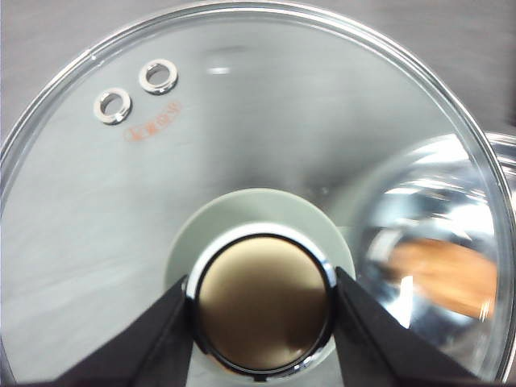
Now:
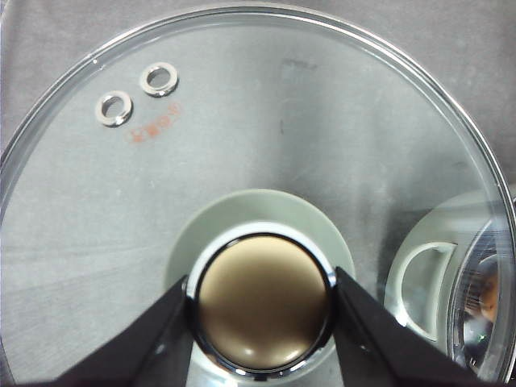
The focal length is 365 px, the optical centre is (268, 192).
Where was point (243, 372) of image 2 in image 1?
moved
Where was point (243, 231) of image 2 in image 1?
moved
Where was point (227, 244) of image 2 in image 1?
moved
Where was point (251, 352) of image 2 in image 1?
moved
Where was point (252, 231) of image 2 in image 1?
moved
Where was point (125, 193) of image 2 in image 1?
[31, 233]
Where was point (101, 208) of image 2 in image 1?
[9, 253]
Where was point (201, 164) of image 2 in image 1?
[106, 189]
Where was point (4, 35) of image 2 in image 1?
out of view
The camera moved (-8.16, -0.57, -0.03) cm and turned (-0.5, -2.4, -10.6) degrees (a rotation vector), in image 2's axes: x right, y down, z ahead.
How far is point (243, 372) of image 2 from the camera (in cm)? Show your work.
In image 1: it moved, so can't triangulate
Depth by eye: about 10.5 cm
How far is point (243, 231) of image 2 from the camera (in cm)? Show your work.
In image 1: it moved, so can't triangulate
Depth by eye: about 11.0 cm
